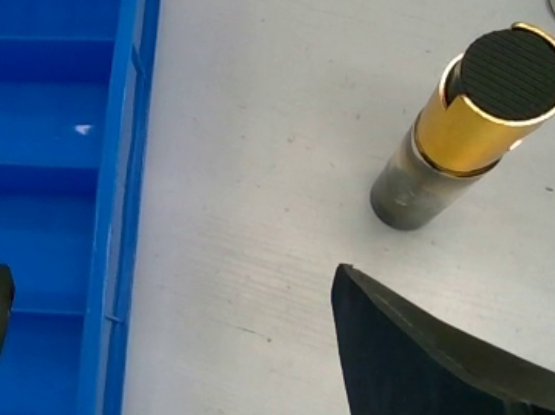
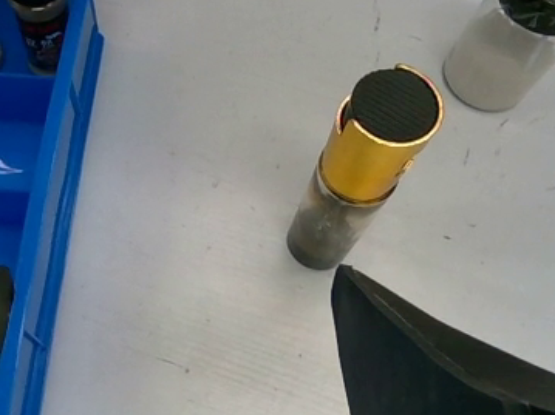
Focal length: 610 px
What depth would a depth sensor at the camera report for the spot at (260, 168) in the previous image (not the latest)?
40.3 centimetres
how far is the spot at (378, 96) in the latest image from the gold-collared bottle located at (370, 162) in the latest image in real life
3.0 centimetres
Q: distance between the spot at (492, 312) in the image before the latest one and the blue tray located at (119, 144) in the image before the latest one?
24.4 centimetres
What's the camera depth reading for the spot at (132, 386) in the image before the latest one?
36.3 centimetres
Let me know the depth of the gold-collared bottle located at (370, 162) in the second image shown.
28.1 centimetres
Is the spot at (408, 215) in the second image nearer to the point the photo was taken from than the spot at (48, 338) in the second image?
No
